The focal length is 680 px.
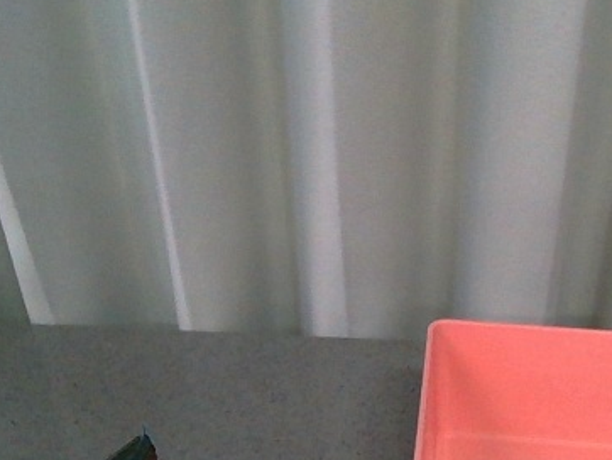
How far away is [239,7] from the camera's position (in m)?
0.60

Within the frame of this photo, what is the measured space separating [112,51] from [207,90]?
99mm

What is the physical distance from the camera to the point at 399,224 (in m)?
0.64

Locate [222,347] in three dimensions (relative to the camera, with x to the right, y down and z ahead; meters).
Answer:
(-0.082, 0.117, 0.670)

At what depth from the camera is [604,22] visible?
1.771ft

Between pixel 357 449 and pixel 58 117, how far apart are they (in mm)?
410

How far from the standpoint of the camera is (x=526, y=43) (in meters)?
0.54

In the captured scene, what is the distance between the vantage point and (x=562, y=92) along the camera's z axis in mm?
548

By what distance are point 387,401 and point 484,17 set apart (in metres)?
0.33

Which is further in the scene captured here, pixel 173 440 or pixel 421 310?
pixel 421 310

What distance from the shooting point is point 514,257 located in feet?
2.04

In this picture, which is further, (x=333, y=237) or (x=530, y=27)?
(x=333, y=237)

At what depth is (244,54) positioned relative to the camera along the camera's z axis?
621mm

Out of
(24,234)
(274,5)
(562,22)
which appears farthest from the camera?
(24,234)

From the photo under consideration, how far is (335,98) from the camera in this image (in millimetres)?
575

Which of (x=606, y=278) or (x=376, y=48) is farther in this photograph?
(x=606, y=278)

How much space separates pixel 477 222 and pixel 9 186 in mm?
440

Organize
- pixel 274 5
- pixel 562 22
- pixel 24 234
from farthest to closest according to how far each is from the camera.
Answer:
pixel 24 234, pixel 274 5, pixel 562 22

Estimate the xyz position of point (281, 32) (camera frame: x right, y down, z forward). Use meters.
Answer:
(-0.019, -0.168, 0.604)

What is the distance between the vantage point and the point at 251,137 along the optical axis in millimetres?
652

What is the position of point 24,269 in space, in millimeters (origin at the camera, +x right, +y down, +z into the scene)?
(-282, 42, 705)

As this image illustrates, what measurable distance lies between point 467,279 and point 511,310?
0.175ft

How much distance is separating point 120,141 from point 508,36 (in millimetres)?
373
